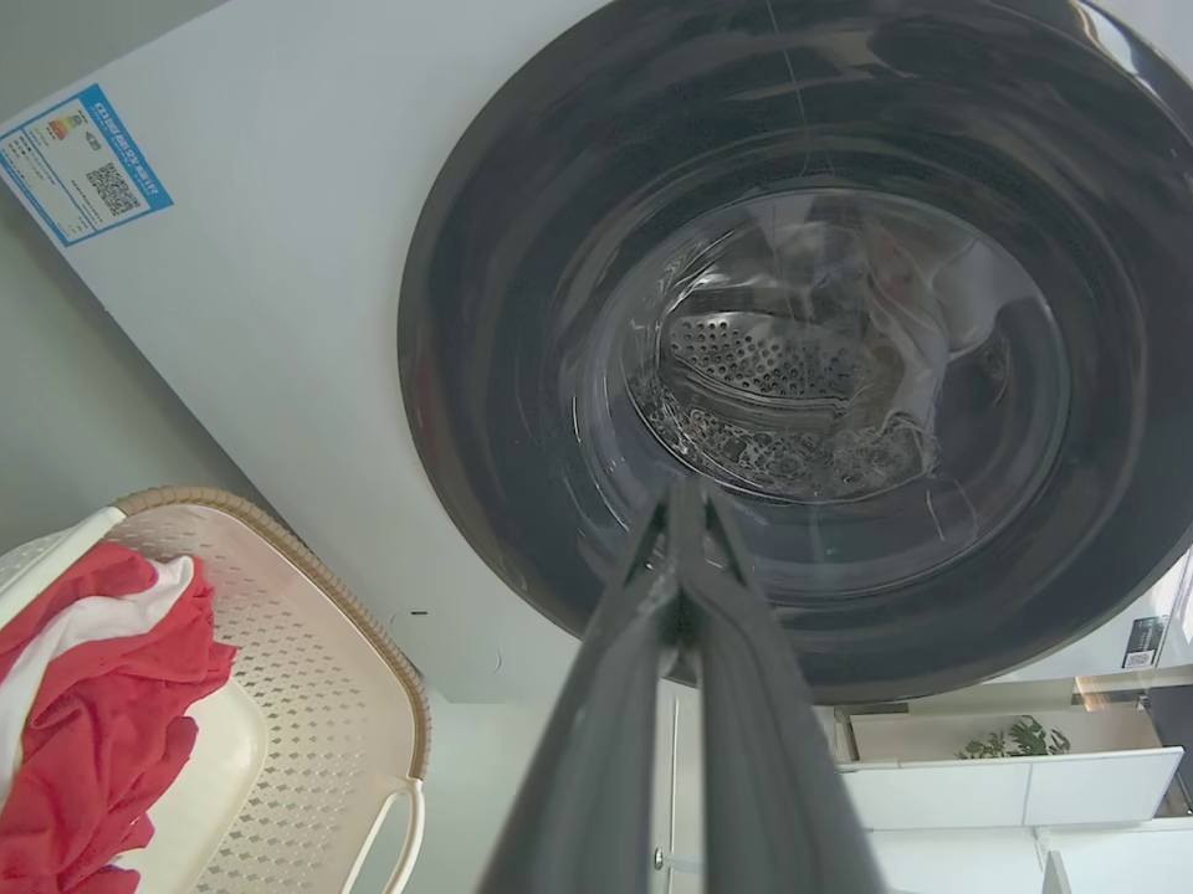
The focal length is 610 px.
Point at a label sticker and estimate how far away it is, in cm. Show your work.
Location: (70, 157)
Edge pixels: (43, 114), (113, 226)
Size in pixels = √((113 - 43)² + (226 - 114)²) = 132 px
Physical size ≈ 7.4 cm
Distance = focal length · physical size / size in pixels = 610 · 7.4 / 132 = 34.2 cm
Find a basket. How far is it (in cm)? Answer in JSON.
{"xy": [307, 759], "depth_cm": 49.0}
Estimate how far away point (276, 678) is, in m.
0.48
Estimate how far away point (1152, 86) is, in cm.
24.1
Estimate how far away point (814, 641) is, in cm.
48.6
